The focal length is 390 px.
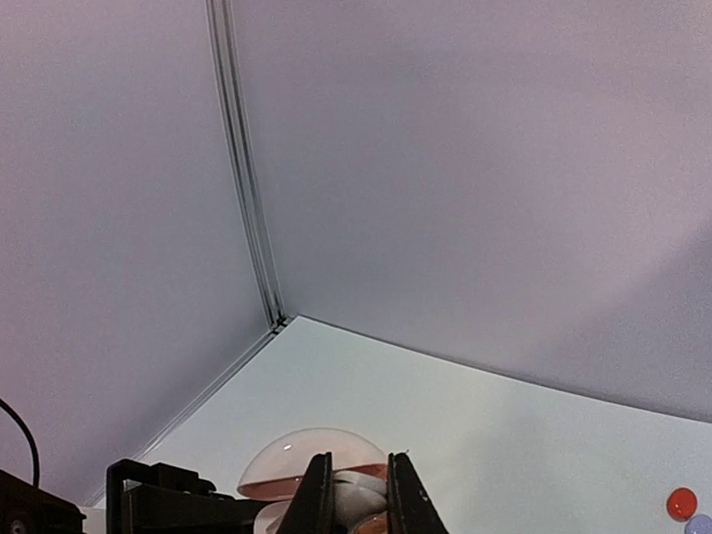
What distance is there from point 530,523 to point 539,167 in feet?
1.522

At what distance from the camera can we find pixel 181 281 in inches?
25.22

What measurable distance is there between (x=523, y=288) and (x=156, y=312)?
59.2cm

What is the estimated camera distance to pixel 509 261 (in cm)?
54.0

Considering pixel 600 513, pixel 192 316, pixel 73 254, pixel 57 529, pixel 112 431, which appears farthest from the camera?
pixel 192 316

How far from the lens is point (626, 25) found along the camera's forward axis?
12.17 inches

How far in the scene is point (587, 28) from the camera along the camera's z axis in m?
0.335

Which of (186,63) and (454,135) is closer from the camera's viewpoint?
(454,135)

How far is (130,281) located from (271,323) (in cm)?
38.1

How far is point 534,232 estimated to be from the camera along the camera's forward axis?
0.498 meters

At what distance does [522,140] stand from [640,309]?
299 mm

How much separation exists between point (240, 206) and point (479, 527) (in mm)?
675

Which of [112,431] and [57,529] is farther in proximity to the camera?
[112,431]

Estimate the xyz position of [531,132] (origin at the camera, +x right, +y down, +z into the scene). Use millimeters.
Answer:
(219, -168, 437)

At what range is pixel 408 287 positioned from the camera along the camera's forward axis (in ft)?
2.154

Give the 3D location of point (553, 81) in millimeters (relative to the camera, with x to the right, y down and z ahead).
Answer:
(235, -221, 390)

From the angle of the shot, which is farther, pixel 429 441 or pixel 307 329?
pixel 307 329

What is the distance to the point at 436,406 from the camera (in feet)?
1.972

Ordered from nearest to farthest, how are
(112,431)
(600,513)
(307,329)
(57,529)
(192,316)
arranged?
1. (57,529)
2. (600,513)
3. (112,431)
4. (192,316)
5. (307,329)

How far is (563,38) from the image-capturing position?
14.05 inches

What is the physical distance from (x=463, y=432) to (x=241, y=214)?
56.1cm

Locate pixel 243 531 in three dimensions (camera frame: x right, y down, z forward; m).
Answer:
(-0.048, 0.113, 0.137)

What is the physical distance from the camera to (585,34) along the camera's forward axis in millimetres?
341
